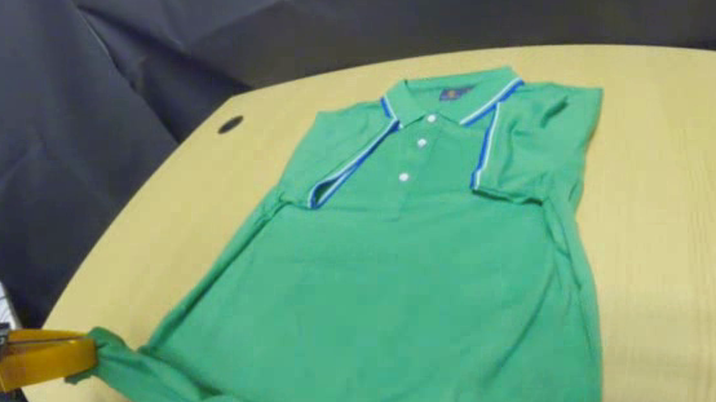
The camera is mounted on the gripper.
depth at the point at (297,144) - 0.533 m.
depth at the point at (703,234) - 0.211 m.
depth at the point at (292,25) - 0.671 m.
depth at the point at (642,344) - 0.179 m.
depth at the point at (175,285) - 0.425 m.
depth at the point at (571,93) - 0.399 m.
